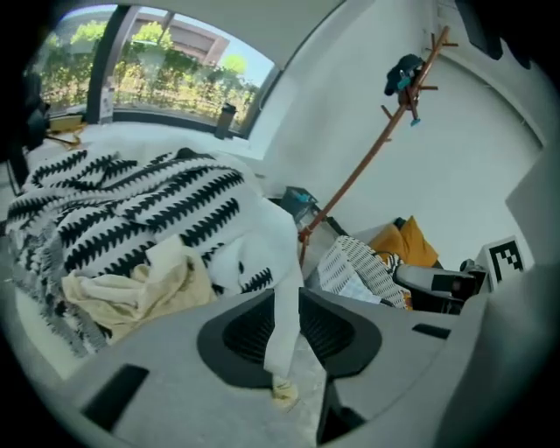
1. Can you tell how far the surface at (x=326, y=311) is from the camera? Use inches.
About 2.6 in
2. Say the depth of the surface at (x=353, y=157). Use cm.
About 121.6 cm
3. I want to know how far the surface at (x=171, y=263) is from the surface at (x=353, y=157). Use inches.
About 62.6 in
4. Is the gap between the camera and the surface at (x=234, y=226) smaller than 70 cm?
Yes
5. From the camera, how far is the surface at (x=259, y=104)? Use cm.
About 65.1 cm
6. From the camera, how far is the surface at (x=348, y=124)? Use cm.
About 85.8 cm
